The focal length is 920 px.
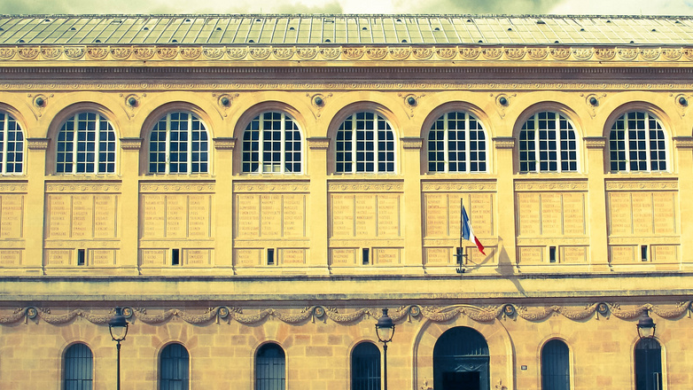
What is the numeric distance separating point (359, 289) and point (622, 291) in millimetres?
9842

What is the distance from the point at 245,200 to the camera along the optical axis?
35135 millimetres

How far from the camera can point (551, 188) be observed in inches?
1374

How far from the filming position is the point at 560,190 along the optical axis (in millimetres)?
34893

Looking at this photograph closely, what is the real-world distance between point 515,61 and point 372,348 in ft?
40.3

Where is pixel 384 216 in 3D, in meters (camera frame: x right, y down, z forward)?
(1.49, 0.81, 34.86)

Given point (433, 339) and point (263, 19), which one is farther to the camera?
point (263, 19)

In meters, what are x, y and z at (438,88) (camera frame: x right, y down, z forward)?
(3.62, -4.16, 35.48)

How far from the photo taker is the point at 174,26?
144ft

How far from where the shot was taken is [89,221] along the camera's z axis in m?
35.4

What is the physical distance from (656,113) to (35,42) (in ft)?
85.7

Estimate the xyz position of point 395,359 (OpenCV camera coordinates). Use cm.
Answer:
(186, 602, 3372)

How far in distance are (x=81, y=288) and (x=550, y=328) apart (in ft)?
56.7

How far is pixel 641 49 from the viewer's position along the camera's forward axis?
3549 cm

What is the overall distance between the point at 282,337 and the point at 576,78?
1504 centimetres

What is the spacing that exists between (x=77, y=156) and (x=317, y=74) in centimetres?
968

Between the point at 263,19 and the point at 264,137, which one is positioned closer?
the point at 264,137

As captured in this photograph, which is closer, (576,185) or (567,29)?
(576,185)

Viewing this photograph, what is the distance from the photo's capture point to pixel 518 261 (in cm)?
3436

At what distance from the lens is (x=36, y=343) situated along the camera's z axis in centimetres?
3453

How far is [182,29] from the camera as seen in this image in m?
43.5
